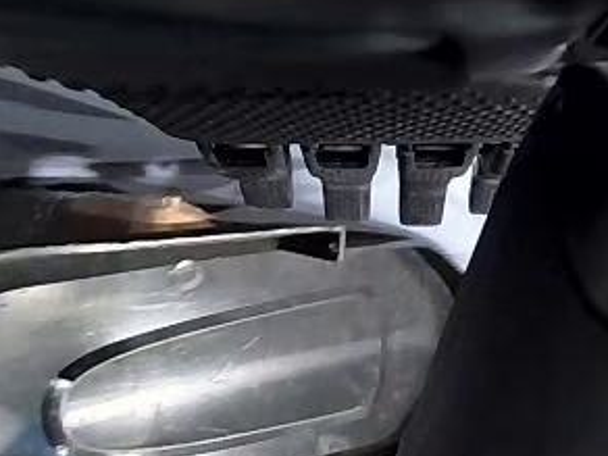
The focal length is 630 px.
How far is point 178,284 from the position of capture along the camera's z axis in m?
0.261

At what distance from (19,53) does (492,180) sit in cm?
9.7

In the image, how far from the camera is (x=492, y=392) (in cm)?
6.1

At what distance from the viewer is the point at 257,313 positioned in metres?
0.283

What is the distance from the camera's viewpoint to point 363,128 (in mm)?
91

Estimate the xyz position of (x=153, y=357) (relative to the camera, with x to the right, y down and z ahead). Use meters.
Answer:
(-0.058, 0.052, 0.259)

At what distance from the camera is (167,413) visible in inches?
10.41

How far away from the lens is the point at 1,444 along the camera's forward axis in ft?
0.772

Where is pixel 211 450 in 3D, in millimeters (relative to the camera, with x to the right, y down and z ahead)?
(-39, 98, 278)

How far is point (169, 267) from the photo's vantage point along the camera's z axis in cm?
25.9

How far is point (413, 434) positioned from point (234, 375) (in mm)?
212

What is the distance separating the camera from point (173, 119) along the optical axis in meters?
0.092

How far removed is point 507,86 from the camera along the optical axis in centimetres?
7.6

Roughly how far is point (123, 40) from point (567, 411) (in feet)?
0.174

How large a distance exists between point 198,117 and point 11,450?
0.195 metres

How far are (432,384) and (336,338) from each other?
9.52 inches

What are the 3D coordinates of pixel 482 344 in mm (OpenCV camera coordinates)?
(18, 12, 63)
